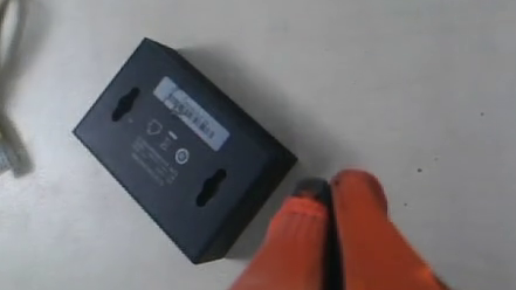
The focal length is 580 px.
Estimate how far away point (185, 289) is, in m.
0.248
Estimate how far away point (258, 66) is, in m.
0.261
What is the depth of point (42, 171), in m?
0.284
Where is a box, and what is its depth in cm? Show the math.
Position in the image: (181, 144)
Endpoints: (106, 88), (254, 217)
Span in the image = sqrt((254 - 106)^2 + (217 - 88)^2) = 196 px
True span ≈ 8.6 cm
Distance from the camera = focal length * true span / span in the image = 580 * 8.6 / 196 = 25.4 cm
